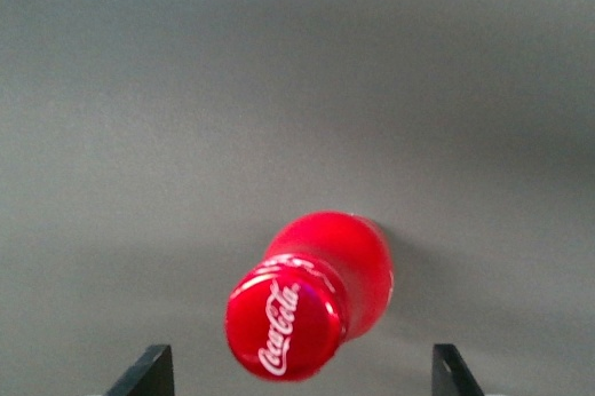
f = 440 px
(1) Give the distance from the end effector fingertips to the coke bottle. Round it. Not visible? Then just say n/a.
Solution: 3 inches
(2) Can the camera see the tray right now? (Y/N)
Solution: N
